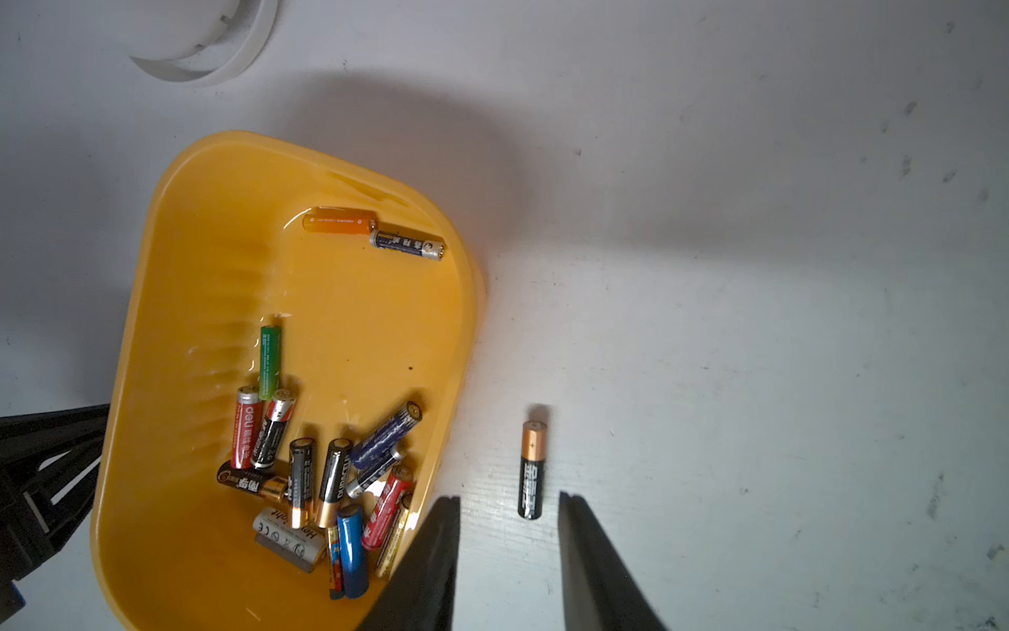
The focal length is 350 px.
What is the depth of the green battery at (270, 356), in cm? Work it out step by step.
Real size ≈ 4.4 cm
Edge pixels: (269, 400), (271, 325)
Size in the image = √((271 - 269)² + (400 - 325)²) = 75 px
Depth = focal length · real size / size in the image = 350 · 4.4 / 75 = 20.5 cm
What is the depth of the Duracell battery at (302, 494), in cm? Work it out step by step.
Real size ≈ 5.2 cm
Edge pixels: (302, 437), (302, 527)
Size in the image = 527 - 437 = 90 px
Depth = focal length · real size / size in the image = 350 · 5.2 / 90 = 20.2 cm
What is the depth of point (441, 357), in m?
0.206
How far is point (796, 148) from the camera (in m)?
0.172
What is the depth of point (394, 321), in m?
0.210
